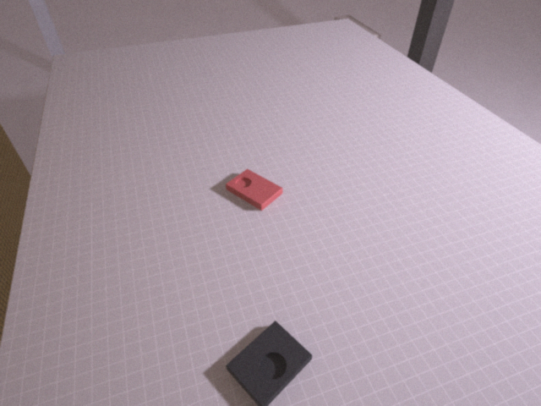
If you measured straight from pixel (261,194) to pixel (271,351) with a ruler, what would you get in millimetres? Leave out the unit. 227
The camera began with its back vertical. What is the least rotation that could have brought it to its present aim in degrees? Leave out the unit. 44
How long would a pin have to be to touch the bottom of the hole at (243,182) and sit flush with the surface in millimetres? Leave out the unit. 4
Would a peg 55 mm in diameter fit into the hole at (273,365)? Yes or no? No.
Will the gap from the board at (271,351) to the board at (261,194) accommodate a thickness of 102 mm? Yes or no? Yes.
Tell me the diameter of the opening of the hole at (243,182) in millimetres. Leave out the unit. 24
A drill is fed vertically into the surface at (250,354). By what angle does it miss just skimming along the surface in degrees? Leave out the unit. 90
